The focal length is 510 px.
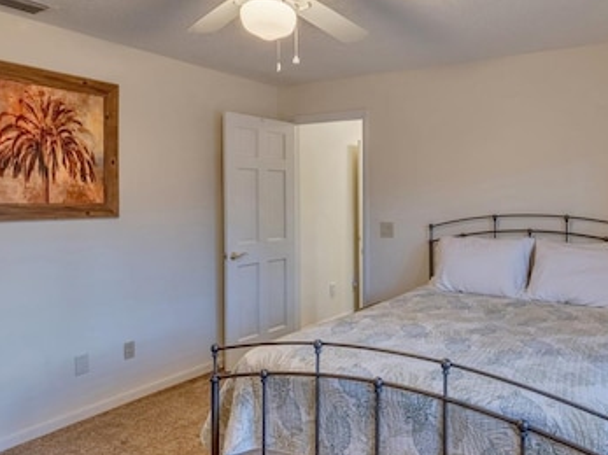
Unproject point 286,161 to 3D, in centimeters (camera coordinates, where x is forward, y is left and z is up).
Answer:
(445, 11, 57)

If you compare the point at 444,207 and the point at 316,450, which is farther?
the point at 444,207

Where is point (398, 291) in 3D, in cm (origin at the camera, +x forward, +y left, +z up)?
(403, -78, -51)

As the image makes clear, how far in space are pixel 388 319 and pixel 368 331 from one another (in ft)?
0.84

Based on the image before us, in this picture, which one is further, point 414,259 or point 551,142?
point 414,259

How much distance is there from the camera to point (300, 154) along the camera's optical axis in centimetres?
497

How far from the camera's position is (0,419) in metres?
3.18

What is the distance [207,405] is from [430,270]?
1801 mm

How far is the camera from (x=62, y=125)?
332 cm

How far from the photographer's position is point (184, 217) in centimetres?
401

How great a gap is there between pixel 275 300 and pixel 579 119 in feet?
9.06

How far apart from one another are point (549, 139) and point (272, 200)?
2.25 m

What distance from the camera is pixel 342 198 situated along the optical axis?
5.53 meters

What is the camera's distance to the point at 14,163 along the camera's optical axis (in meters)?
3.15

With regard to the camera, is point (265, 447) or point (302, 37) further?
point (302, 37)

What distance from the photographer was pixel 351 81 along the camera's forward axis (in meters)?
4.21

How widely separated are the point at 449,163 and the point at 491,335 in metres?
1.82

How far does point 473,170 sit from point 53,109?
8.90ft

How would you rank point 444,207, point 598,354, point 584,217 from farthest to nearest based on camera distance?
1. point 444,207
2. point 584,217
3. point 598,354

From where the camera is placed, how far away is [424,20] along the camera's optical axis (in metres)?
2.75

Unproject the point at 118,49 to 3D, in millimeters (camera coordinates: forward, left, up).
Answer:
(3578, 1170, 1175)

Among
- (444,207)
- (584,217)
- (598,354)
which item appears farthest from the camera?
(444,207)

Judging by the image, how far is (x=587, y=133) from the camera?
10.0 ft
